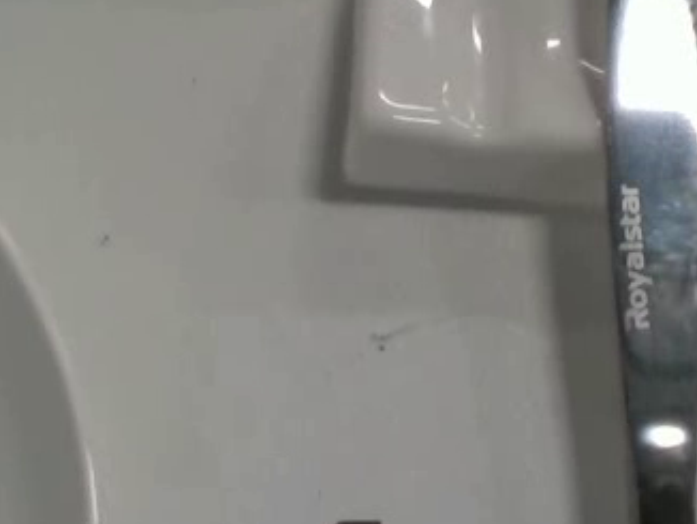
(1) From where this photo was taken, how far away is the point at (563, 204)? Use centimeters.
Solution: 23.4
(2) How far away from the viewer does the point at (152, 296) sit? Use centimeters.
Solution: 22.7
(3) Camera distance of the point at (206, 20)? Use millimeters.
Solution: 245
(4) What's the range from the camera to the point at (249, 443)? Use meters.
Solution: 0.220
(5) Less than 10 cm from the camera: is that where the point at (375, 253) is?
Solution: No.
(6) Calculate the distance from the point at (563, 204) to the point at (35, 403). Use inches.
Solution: 3.9
